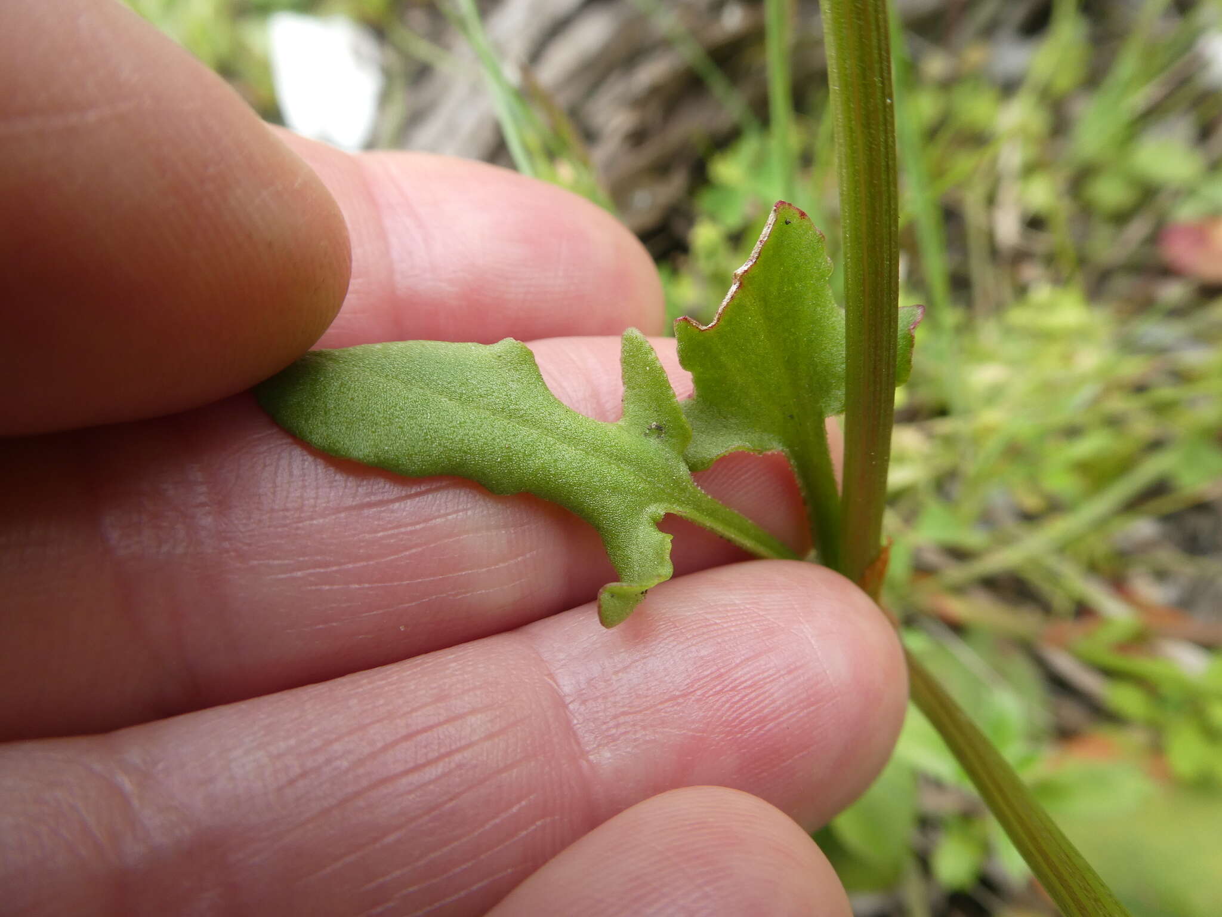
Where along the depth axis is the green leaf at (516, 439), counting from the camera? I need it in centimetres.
8.1 cm.

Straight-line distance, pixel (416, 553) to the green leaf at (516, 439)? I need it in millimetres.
Close to 12 mm.

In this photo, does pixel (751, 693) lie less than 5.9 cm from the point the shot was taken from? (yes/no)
no

